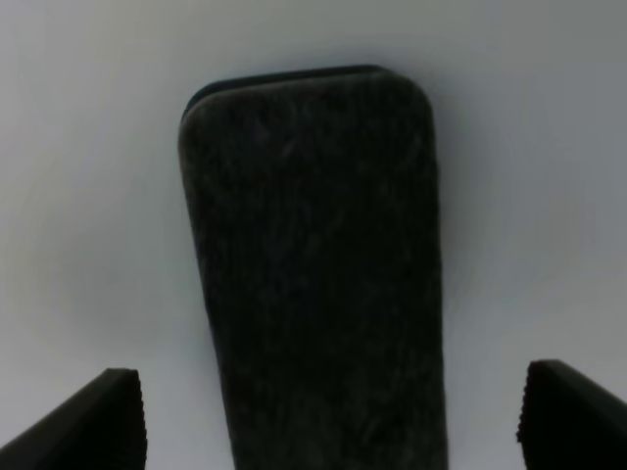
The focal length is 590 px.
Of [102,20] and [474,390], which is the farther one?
[474,390]

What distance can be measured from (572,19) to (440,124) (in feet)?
0.118

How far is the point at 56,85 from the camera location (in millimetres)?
120

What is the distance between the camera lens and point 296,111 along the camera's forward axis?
0.118 m

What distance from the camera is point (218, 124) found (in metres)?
0.117

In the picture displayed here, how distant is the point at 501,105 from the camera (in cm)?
13.5

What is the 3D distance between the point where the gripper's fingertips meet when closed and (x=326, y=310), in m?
0.016

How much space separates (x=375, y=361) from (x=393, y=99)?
0.059 metres

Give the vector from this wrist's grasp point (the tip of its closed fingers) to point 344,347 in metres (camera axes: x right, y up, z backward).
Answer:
(0.002, 0.005, -0.011)

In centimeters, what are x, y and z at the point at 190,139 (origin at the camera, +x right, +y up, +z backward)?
(-2.6, 2.0, -11.9)

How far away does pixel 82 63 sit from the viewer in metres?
0.119

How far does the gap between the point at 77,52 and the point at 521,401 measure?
0.143 m

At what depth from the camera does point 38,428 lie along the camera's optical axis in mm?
96

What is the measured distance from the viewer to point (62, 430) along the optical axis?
9.4 centimetres

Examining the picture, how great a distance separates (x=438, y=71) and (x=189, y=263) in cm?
7.1

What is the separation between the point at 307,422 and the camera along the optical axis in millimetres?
140

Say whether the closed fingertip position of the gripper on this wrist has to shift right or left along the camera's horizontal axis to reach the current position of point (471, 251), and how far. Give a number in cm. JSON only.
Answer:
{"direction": "right", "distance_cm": 3.5}

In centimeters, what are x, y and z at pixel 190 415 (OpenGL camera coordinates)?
(-3.3, -4.6, -15.4)

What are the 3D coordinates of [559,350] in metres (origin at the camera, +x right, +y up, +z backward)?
(0.066, -0.031, -0.165)

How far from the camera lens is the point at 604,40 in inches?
5.27

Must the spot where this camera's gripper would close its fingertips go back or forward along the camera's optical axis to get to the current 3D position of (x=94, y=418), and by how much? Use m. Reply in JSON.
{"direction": "back", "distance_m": 0.025}

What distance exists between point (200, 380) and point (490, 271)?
79mm

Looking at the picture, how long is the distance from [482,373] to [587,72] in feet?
0.264
